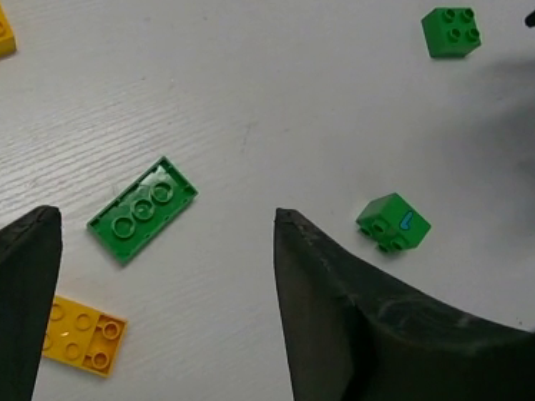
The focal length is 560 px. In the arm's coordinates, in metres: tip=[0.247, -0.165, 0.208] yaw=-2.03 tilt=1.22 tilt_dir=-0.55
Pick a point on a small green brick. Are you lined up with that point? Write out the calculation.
Small green brick: at (451, 33)
Spot straight below the gripper: (101, 289)
Error right in the picture ≈ 0.241 m
Error up in the picture ≈ 0.183 m
Picture right, in the arm's axes = (cos(yaw), sin(yaw)) = (cos(-2.03), sin(-2.03)) = (-0.443, -0.896)
Picture up, in the arm's axes = (-sin(yaw), cos(yaw)) = (0.896, -0.443)
Move = error right · picture right + error up · picture up = 0.241 · (-0.443, -0.896) + 0.183 · (0.896, -0.443) = (0.057, -0.297) m
Target = tip + move = (0.247, -0.165) + (0.057, -0.297) = (0.304, -0.462) m
Length of the move = √(0.057² + (-0.297)²) = 0.302 m
Lined up (within 0.02 m)? 0.302 ≥ 0.02, so no
